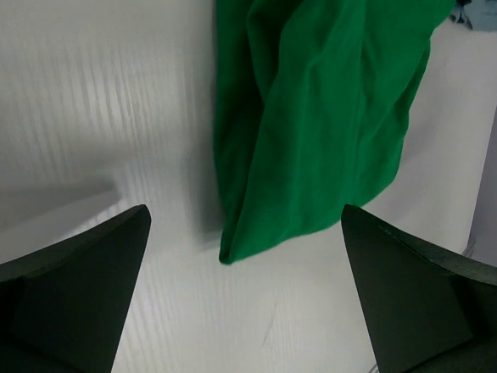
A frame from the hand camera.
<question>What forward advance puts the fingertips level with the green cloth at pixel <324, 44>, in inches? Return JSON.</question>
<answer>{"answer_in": 2.3}</answer>
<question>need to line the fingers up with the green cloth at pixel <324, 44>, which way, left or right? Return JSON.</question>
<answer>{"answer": "right"}</answer>
